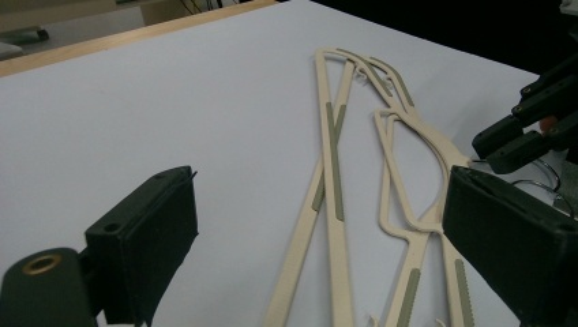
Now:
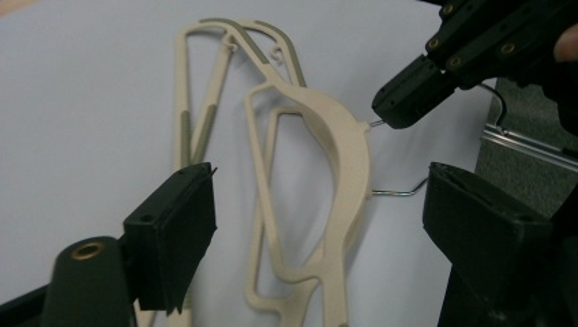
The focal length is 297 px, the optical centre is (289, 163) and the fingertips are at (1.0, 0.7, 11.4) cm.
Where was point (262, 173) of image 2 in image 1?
[386, 151]
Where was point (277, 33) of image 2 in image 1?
[391, 69]
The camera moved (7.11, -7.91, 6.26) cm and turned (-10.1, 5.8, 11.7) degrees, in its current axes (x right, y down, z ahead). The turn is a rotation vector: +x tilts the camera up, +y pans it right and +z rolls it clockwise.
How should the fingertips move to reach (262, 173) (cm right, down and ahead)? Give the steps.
Same point in image 1: (386, 151)
Lens distortion: small
Without the rotation = (386, 151) rotated by (10.1, -5.8, -11.7) degrees = (346, 82)
Parallax in y = 82 - 173 = -91 px
Pixels from centre = 82 - 163 = -81 px
Depth = (focal length * move down - pixels from centre * move ahead) / parallax = (297 * (-7.91) - (-81) * 6.26) / (-91) = (-2349.27 - (-507.06)) / (-91) = -1842.21 / (-91) = 20.2 cm
Right of the camera = (x - centre x) * depth / focal length = (262 - 289) * 20.2 / 297 = -1.8 cm
Down from the camera = (y - centre y) * depth / focal length = (173 - 163) * 20.2 / 297 = 0.7 cm
From the fingertips = (right, down, depth) - fingertips = (-1.8, 0.7, 20.2) - (1.0, 0.7, 11.4) = (-2.8, 0.0, 8.8) cm
Is that point where the fingertips would close? no
